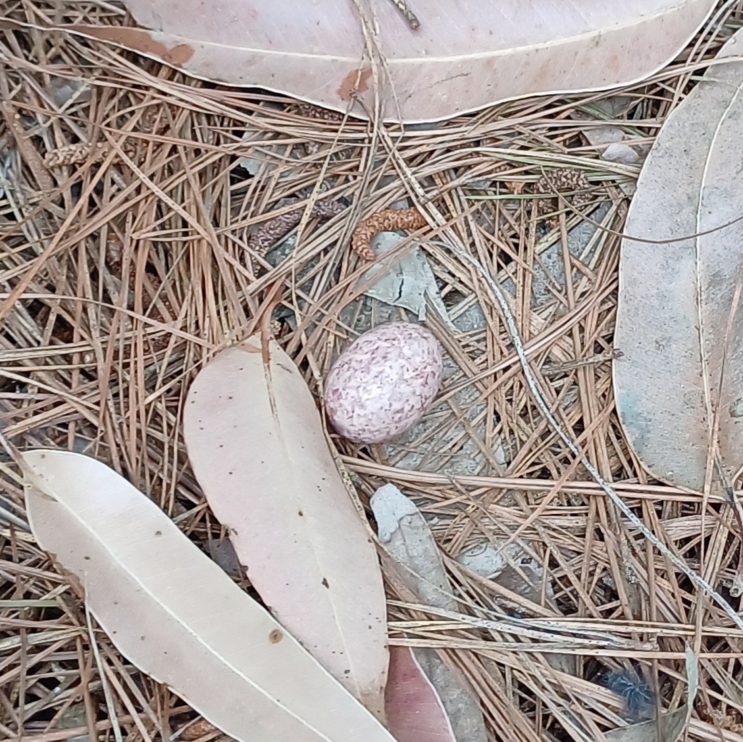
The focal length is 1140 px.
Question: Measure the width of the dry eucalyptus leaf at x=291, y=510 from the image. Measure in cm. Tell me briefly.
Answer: Somewhere near 2.5 centimeters.

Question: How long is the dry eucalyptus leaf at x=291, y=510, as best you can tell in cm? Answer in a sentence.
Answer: It's about 7.8 centimeters long.

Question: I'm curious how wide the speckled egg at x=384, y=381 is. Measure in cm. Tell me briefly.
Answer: Best guess: 2.1 centimeters.

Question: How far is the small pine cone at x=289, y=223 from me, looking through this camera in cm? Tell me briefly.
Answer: Depth: 25.0 centimeters.

